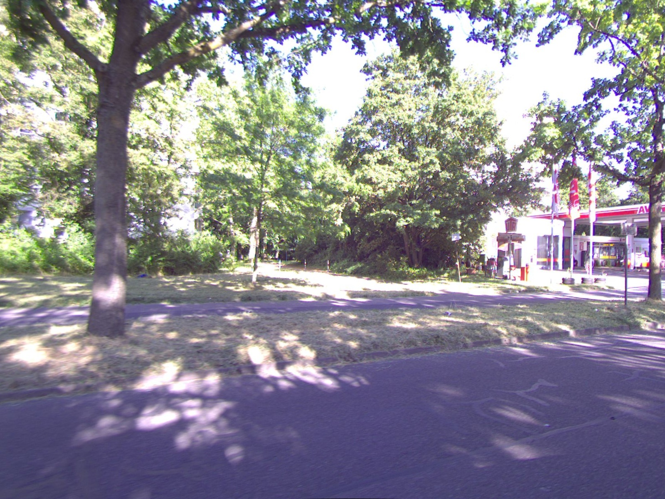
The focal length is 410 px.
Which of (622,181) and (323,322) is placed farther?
(622,181)

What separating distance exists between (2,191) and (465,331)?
76.4 ft

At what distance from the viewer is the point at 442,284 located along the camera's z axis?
1864 centimetres

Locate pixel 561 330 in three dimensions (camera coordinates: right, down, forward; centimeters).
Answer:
(503, 172, 870)

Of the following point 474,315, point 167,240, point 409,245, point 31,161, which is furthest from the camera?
point 409,245

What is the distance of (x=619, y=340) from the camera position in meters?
7.89

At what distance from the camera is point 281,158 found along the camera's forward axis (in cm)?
1322

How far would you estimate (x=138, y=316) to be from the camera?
9342 mm

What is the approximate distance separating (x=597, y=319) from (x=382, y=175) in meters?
13.6

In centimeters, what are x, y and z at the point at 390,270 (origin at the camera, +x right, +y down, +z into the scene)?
(354, 125, 2465)

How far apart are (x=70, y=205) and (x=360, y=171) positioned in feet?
49.6

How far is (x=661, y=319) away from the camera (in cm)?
1040

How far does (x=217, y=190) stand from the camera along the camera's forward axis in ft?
48.1

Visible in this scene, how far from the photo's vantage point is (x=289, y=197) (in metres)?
17.0

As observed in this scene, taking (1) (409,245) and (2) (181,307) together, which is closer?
(2) (181,307)

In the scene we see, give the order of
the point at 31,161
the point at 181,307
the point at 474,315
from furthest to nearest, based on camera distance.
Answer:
the point at 31,161 > the point at 181,307 > the point at 474,315

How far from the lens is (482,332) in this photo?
7957 millimetres

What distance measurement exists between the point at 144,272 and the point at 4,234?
6103 millimetres

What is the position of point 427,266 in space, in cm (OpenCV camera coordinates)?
(671, 116, 2850)

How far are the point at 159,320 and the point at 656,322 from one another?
12050mm

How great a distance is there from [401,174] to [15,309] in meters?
18.4

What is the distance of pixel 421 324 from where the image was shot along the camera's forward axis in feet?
26.6

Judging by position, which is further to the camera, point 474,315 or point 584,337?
point 474,315
